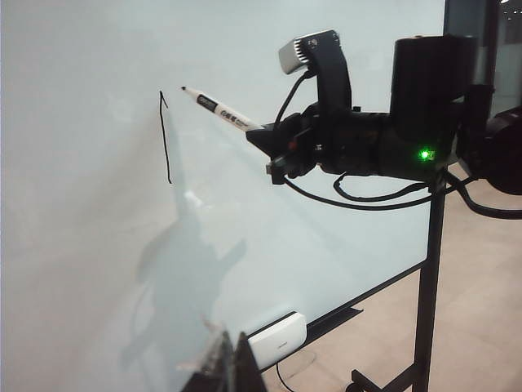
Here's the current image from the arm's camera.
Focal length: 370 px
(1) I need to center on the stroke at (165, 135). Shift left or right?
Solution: left
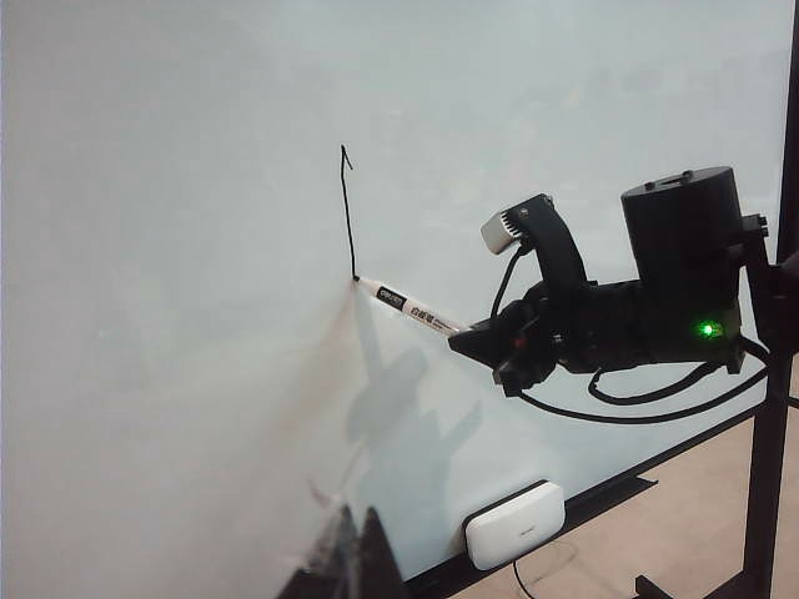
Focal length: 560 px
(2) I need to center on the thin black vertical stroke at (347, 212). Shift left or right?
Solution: left
